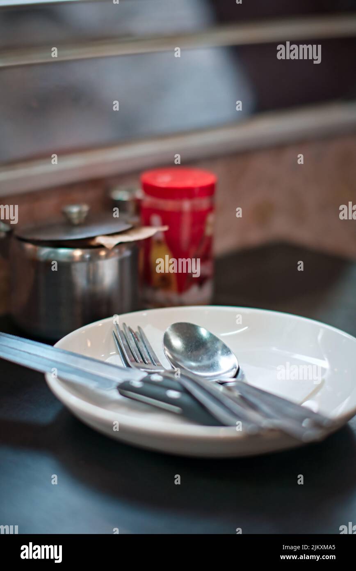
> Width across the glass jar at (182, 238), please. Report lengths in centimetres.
6.3 centimeters
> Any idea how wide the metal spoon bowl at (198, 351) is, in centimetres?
3.4 centimeters
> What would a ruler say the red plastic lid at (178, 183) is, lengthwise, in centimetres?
7.0 centimeters
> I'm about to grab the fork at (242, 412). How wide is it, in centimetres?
2.5 centimeters
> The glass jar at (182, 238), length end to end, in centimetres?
12.9 centimeters
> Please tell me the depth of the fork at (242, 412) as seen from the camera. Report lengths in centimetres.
59.8 centimeters
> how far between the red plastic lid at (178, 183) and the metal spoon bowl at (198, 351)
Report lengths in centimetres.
20.6 centimeters
